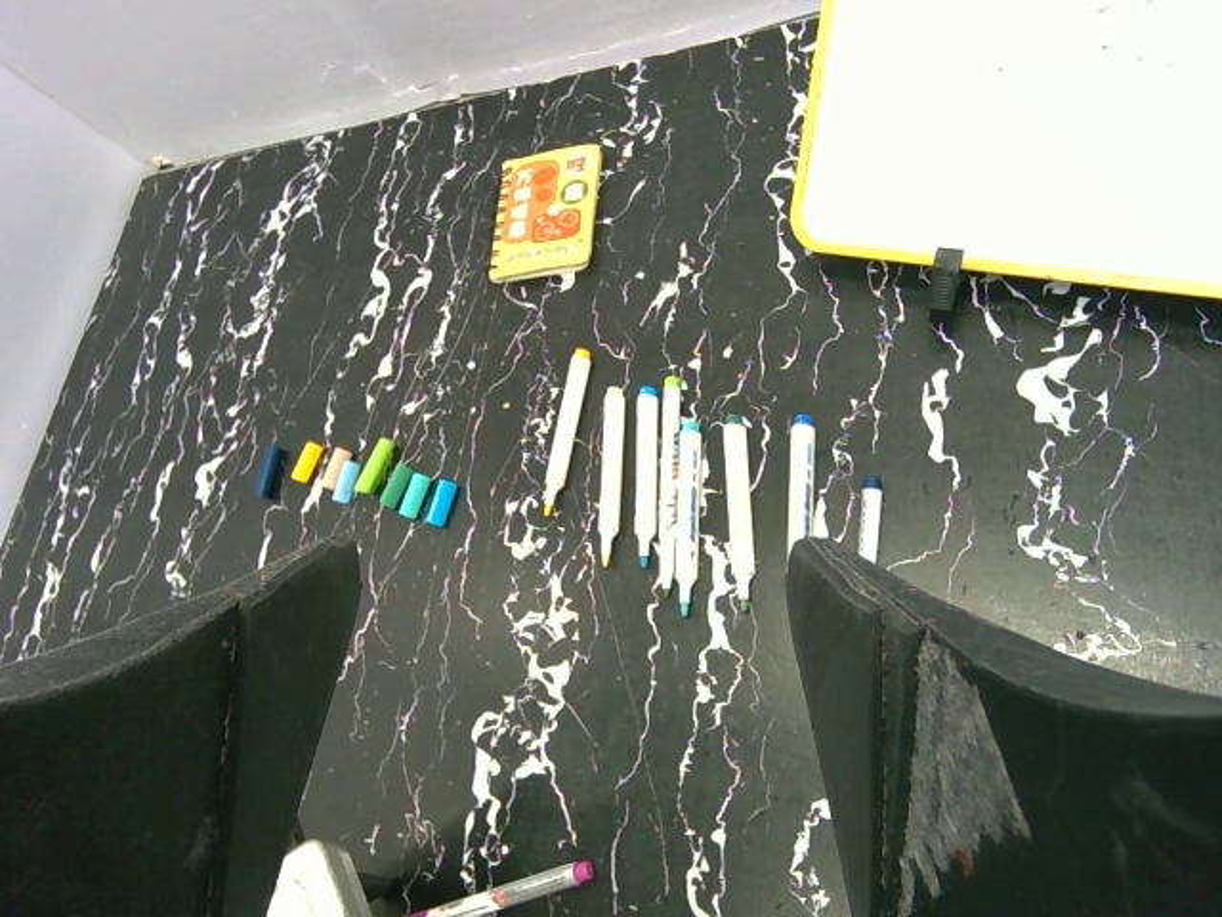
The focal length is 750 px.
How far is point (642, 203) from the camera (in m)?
0.524
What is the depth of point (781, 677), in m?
0.384
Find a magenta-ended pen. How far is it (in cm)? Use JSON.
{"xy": [566, 877], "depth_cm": 38.4}
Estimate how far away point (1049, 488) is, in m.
0.362
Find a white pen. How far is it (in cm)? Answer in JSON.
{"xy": [646, 402], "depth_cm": 45.9}
